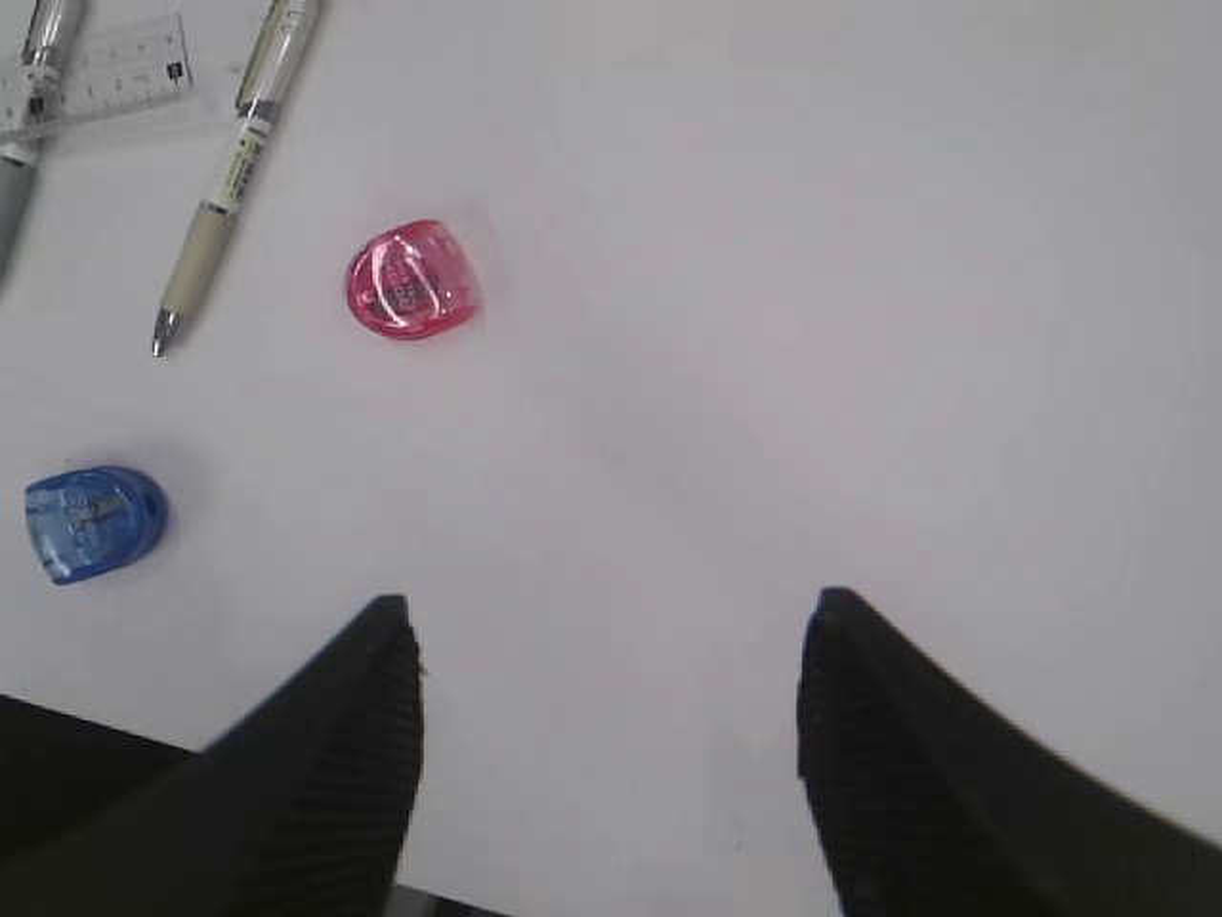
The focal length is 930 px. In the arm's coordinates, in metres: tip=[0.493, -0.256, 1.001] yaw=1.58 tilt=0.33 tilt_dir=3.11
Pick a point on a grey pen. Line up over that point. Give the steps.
Grey pen: pixel (35, 56)
Going straight down, the gripper lands at: (586, 435)
Offset right in the image ≈ -0.185 m
Offset up in the image ≈ 0.131 m
Image right, in the arm's axes = (cos(yaw), sin(yaw)) = (cos(1.58), sin(1.58)) = (-0.009, 1.000)
Image up, in the arm's axes = (-sin(yaw), cos(yaw)) = (-1.000, -0.009)
Move = offset right * image right + offset up * image up = -0.185 * (-0.009, 1.000) + 0.131 * (-1.000, -0.009) = (-0.129, -0.186) m
Goal = tip + move = (0.493, -0.256) + (-0.129, -0.186) = (0.364, -0.442) m
Distance to move = sqrt((-0.129)^2 + (-0.186)^2) = 0.226 m
Already lined up (within 0.02 m)? 0.226 >= 0.02, so no
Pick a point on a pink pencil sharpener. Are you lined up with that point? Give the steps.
Pink pencil sharpener: pixel (413, 287)
Going straight down, the gripper lands at: (586, 435)
Offset right in the image ≈ -0.058 m
Offset up in the image ≈ 0.053 m
Image right, in the arm's axes = (cos(yaw), sin(yaw)) = (cos(1.58), sin(1.58)) = (-0.009, 1.000)
Image up, in the arm's axes = (-sin(yaw), cos(yaw)) = (-1.000, -0.009)
Move = offset right * image right + offset up * image up = -0.058 * (-0.009, 1.000) + 0.053 * (-1.000, -0.009) = (-0.052, -0.058) m
Goal = tip + move = (0.493, -0.256) + (-0.052, -0.058) = (0.441, -0.314) m
Distance to move = sqrt((-0.052)^2 + (-0.058)^2) = 0.078 m
Lined up (within 0.02 m)? 0.078 >= 0.02, so no
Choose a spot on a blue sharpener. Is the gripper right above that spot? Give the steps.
Blue sharpener: pixel (96, 520)
Going straight down, the gripper lands at: (586, 435)
Offset right in the image ≈ -0.162 m
Offset up in the image ≈ -0.025 m
Image right, in the arm's axes = (cos(yaw), sin(yaw)) = (cos(1.58), sin(1.58)) = (-0.009, 1.000)
Image up, in the arm's axes = (-sin(yaw), cos(yaw)) = (-1.000, -0.009)
Move = offset right * image right + offset up * image up = -0.162 * (-0.009, 1.000) + (-0.025) * (-1.000, -0.009) = (0.026, -0.162) m
Goal = tip + move = (0.493, -0.256) + (0.026, -0.162) = (0.519, -0.418) m
Distance to move = sqrt(0.026^2 + (-0.162)^2) = 0.164 m
Lined up (within 0.02 m)? 0.164 >= 0.02, so no
